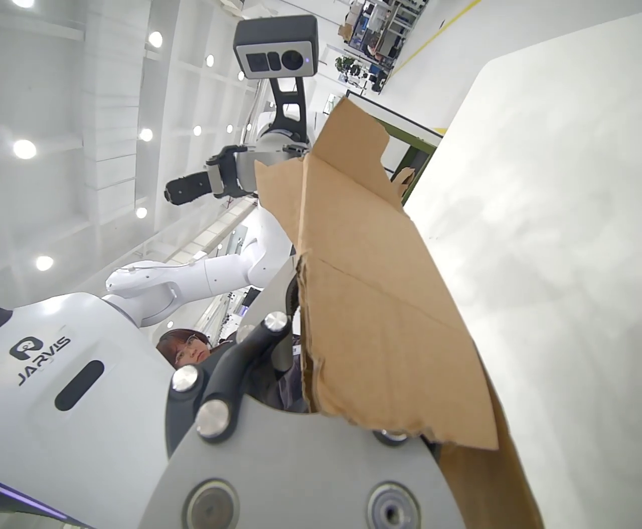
depth of the spot at column 102, row 111
Give it in feet.
Answer: The camera is 11 feet from the spot at column 102, row 111.
Compared with the spot at column 150, row 151, is the spot at column 144, row 18 closer to the camera?
Answer: yes
does the spot at column 373, row 392 sit closer to the lens than the spot at column 275, row 149 does
Answer: yes
Tell which is farther away: the spot at column 171, row 171 or the spot at column 227, row 118.
Answer: The spot at column 227, row 118 is the farther one.
